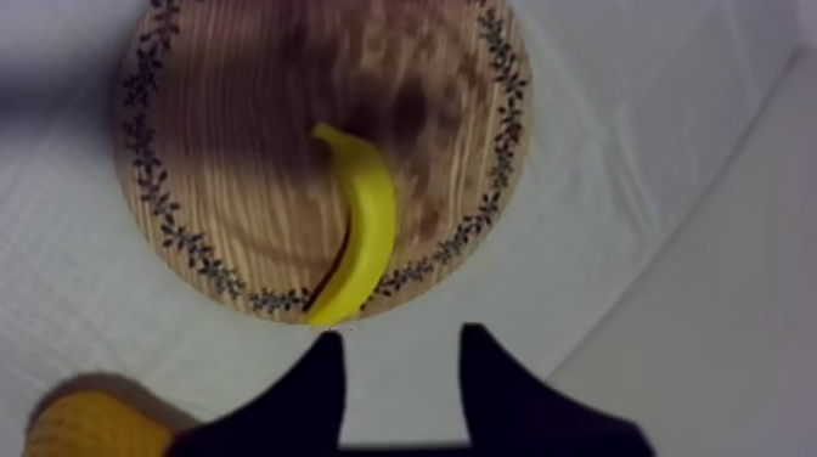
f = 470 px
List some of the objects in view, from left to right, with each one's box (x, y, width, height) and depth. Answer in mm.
- round wooden board: [115, 0, 415, 323], 273 mm
- yellow banana: [306, 124, 90, 202], 308 mm

